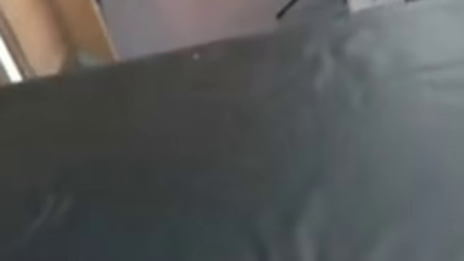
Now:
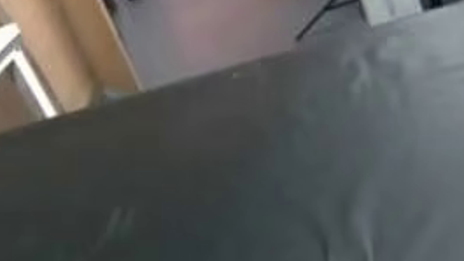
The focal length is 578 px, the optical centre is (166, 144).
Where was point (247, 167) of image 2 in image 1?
[197, 158]
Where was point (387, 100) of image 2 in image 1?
[351, 97]
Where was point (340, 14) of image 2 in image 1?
out of view
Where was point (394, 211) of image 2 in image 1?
[345, 222]
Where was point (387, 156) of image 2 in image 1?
[344, 160]
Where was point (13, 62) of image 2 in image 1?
out of view
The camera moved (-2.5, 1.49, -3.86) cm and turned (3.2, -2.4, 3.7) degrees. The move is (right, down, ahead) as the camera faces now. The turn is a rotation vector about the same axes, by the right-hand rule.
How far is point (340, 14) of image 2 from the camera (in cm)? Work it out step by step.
Match in image 1: out of view, so can't triangulate
Estimated depth: about 260.7 cm
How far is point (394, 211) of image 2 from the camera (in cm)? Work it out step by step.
Match in image 1: (345, 222)
Lens distortion: small
With the camera's turn undone = (345, 222) rotated by (-3.2, 2.4, -3.7) degrees = (379, 244)
Parallax in y = 244 - 211 = 33 px
Pixels from centre = 244 - 144 = 100 px
Depth = (focal length * move down - pixels from centre * move ahead) / parallax = (578 * 1.49 - 100 * (-3.86)) / 33 = (861.22 - (-386)) / 33 = 1247.22 / 33 = 37.8 cm
